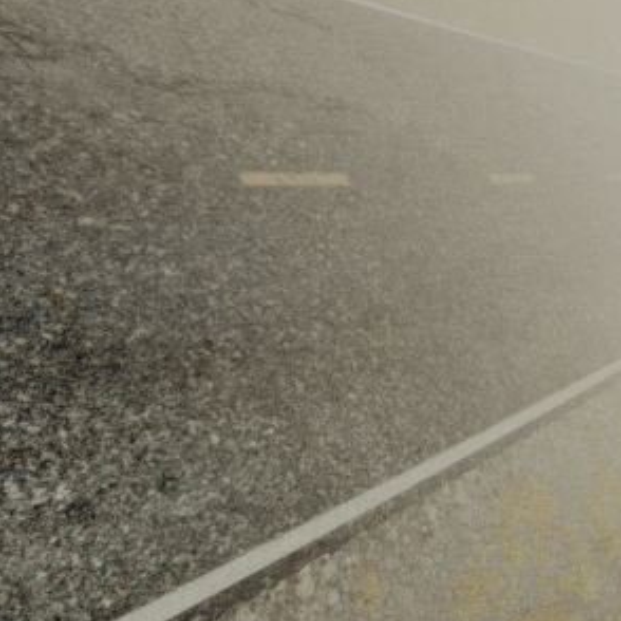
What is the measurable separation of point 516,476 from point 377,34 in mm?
7412

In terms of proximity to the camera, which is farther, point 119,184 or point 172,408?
point 119,184

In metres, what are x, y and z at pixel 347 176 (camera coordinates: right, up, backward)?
(0.38, 1.70, -9.13)

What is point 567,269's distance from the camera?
12.9 metres

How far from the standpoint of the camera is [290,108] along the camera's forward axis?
352 inches

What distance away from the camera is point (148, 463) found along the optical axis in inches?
202

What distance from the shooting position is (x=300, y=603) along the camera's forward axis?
19.2 feet

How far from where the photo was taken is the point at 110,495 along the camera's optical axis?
476 centimetres

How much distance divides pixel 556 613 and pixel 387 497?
2.39 m

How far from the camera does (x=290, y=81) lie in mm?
9274

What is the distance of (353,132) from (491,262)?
2.93 meters

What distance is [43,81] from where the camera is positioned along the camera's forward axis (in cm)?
608

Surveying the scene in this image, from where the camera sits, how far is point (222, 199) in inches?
281

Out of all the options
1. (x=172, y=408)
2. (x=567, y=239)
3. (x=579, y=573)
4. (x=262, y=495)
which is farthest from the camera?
(x=567, y=239)

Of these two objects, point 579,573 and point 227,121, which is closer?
point 227,121

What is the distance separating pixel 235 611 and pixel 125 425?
5.77 ft

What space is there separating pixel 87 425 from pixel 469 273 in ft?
22.3

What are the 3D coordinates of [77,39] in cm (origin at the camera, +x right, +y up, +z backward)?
(-238, 275, -670)

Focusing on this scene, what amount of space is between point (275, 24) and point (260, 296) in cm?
480

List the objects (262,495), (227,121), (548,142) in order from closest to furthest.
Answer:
(262,495) < (227,121) < (548,142)

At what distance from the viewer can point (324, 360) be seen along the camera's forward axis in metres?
7.21

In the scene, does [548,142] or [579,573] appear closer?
[579,573]

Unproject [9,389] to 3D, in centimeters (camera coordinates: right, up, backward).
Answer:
(-216, -57, -450)
